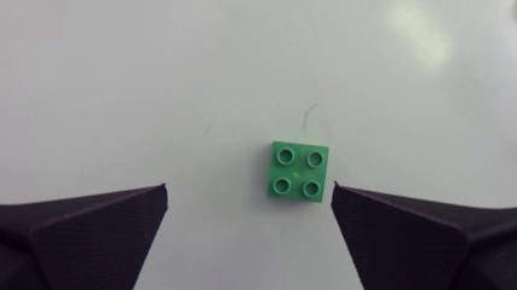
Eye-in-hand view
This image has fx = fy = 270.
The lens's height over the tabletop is 17 cm.
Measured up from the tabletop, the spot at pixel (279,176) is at 2 cm.
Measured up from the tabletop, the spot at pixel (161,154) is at 0 cm.
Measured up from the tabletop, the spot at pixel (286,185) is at 2 cm.
